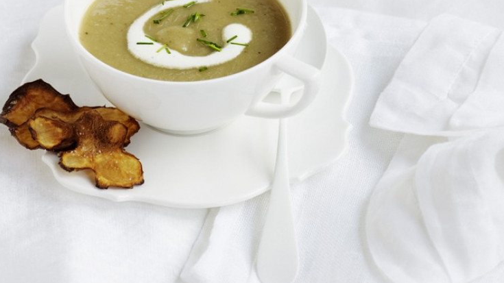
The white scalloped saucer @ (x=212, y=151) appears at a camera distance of 808 millimeters.
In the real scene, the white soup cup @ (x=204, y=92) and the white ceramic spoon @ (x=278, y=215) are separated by 69 millimeters, point to point.
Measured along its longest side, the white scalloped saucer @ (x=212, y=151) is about 156 millimeters.
